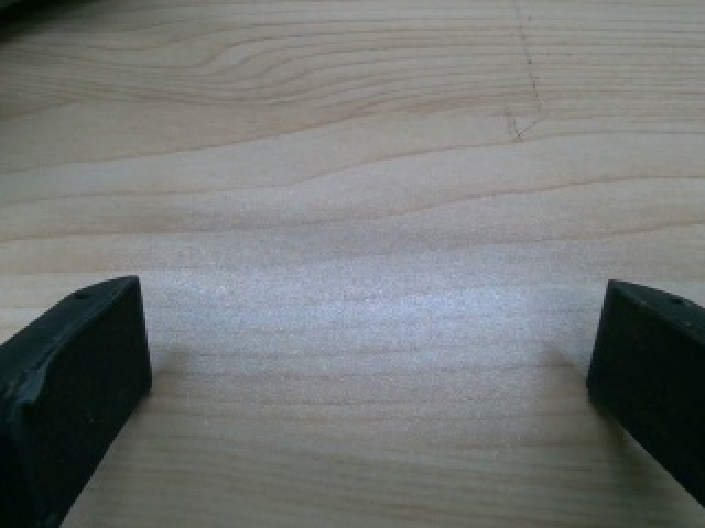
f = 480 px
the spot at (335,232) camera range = 6.2 cm
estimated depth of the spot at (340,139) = 6.8 cm
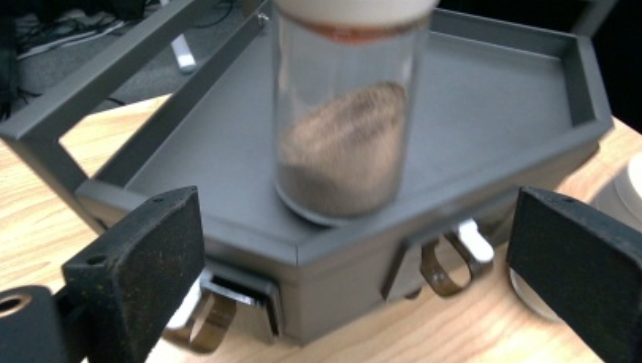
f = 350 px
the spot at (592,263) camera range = 7.1 cm
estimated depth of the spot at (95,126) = 40.5 cm
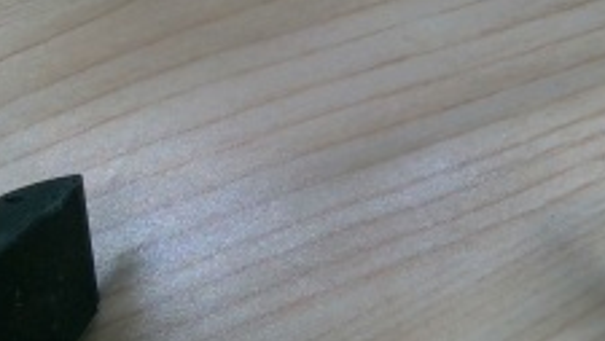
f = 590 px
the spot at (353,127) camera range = 14.7 cm
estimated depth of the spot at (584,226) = 13.6 cm
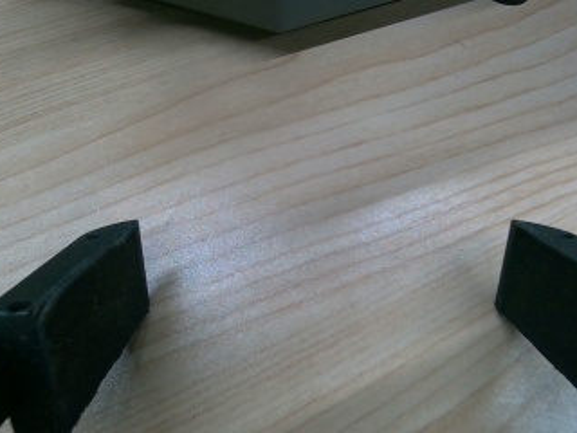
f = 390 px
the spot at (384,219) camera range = 14.2 cm
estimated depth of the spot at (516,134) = 16.4 cm
